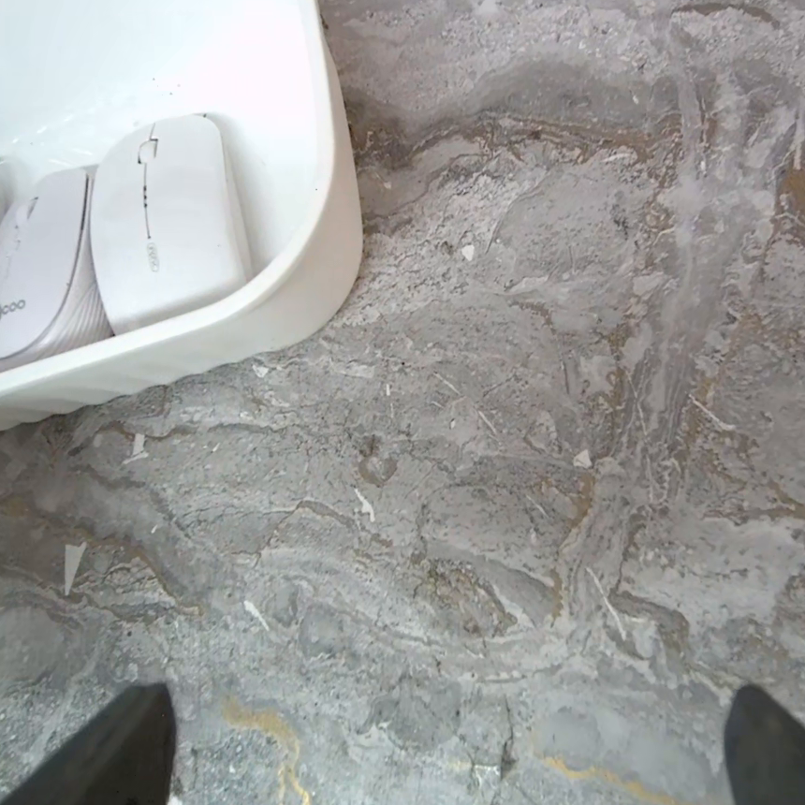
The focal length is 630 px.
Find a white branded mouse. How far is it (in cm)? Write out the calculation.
Pixel: (168, 225)
Edge pixels: (93, 239), (240, 202)
Span in the image = √((240 - 93)² + (239 - 202)²) = 152 px
Actual span ≈ 6.1 cm
Distance from the camera = focal length × actual span / span in the image = 630 × 6.1 / 152 = 25.3 cm
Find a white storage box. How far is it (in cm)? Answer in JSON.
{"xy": [156, 19], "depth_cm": 27.4}
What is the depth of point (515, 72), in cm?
26.7
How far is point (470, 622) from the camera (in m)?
0.217
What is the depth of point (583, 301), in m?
0.236
